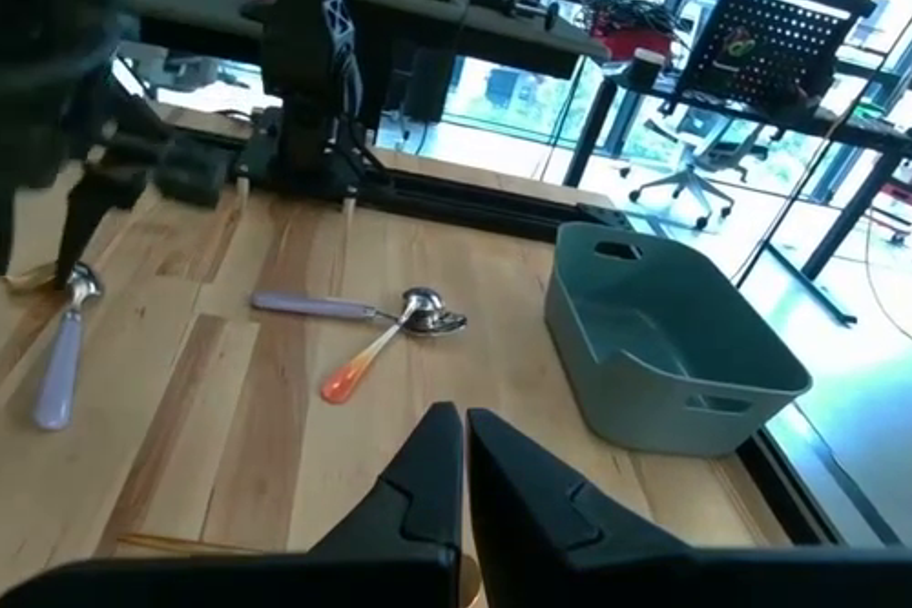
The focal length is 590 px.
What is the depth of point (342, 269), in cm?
52.1
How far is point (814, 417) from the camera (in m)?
2.120
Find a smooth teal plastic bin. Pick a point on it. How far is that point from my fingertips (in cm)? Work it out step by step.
Where the fingertips would meet: at (476, 429), depth ≈ 10.9 cm
Smooth teal plastic bin: at (673, 406), depth ≈ 38.1 cm
Forward = object depth - fingertip depth = 38.1 - 10.9 = 27.2 cm
Right of the fingertips ≈ 15.4 cm
Down from the fingertips ≈ 3.2 cm
Straight-line distance = √(forward² + right² + down²) = √(27.2² + 15.4² + 3.2²) = 31.4 cm
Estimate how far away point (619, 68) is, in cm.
227.6
